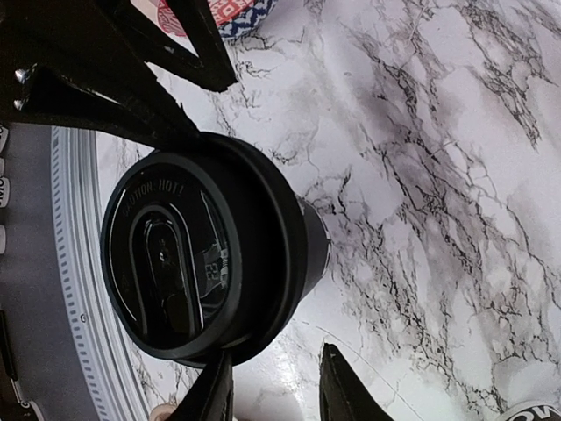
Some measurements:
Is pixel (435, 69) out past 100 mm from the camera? Yes
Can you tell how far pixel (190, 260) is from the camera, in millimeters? About 88 mm from the camera.
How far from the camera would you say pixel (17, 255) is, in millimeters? It's roughly 405 mm from the lens.
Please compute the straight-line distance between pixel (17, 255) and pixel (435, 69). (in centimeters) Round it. I'd say 65 cm.
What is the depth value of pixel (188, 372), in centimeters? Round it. The camera is 23 cm from pixel (188, 372).
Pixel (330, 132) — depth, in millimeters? The depth is 203 mm.
